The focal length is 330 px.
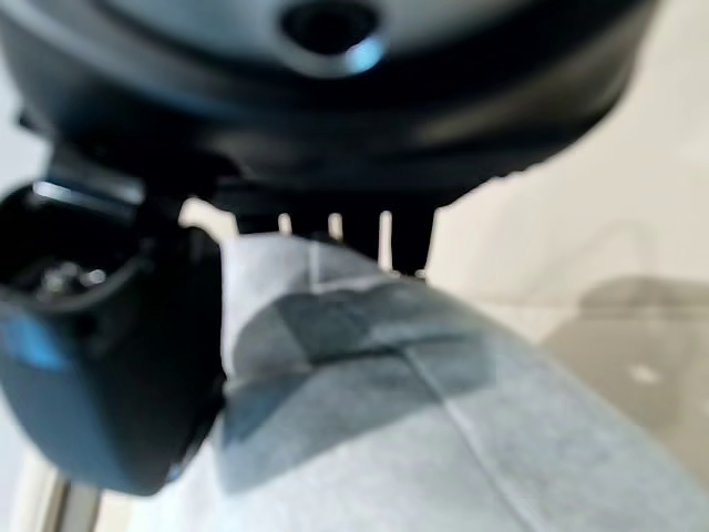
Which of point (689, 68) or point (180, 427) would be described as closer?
point (180, 427)

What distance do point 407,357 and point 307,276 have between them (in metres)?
0.039

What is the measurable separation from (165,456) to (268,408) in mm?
23

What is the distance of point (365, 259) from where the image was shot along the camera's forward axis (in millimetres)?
106

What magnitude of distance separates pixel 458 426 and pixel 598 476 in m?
0.030

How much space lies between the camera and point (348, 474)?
7.3cm

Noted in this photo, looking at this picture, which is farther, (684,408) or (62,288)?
(684,408)

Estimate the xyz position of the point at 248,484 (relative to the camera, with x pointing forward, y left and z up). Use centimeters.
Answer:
(7.6, 2.4, -4.7)

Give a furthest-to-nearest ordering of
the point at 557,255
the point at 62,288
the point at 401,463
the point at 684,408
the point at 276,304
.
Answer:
the point at 557,255, the point at 684,408, the point at 276,304, the point at 401,463, the point at 62,288

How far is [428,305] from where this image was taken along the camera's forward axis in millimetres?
98

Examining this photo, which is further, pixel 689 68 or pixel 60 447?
pixel 689 68

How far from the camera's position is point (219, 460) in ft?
0.266

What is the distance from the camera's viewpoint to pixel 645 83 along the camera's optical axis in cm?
24.6

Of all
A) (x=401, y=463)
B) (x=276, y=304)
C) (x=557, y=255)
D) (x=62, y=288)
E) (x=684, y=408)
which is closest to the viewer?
(x=62, y=288)

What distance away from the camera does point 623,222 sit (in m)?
0.246

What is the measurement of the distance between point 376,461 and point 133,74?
0.266ft

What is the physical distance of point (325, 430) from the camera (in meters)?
0.078

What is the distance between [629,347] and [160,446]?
0.923 ft

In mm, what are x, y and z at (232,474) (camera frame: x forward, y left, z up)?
(78, 28, -46)

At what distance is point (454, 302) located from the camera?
103 mm

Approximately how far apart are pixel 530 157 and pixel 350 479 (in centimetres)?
7.6

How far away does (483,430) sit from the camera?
0.077m

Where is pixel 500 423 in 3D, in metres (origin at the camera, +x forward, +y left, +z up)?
(0.078, -0.034, -0.034)
